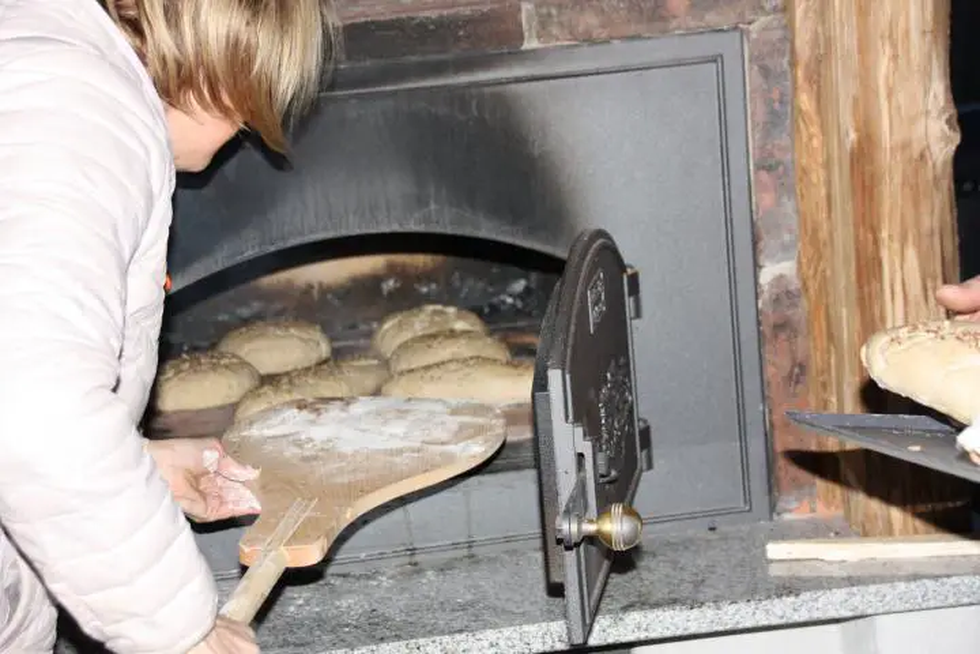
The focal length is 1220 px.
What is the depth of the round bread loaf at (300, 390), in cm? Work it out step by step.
Opposite edges: (233, 416), (354, 387)
Real size ≈ 22.8 cm
Size in pixels = √((354 - 233)² + (416 - 387)²) = 124 px
Distance = focal length × real size / size in pixels = 1220 × 22.8 / 124 = 224.3 cm
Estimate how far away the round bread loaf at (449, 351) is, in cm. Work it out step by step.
Opposite edges: (387, 359), (507, 345)
Real size ≈ 23.2 cm
Size in pixels = √((507 - 387)² + (359 - 345)²) = 121 px
Distance = focal length × real size / size in pixels = 1220 × 23.2 / 121 = 233.9 cm
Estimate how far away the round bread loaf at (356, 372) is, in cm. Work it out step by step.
Opposite edges: (329, 363), (386, 363)
Real size ≈ 11.0 cm
Size in pixels = 386 - 329 = 57 px
Distance = focal length × real size / size in pixels = 1220 × 11.0 / 57 = 235.4 cm
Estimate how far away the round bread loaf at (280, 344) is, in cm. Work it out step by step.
Opposite edges: (219, 350), (327, 337)
Real size ≈ 21.7 cm
Size in pixels = √((327 - 219)² + (350 - 337)²) = 109 px
Distance = focal length × real size / size in pixels = 1220 × 21.7 / 109 = 242.9 cm
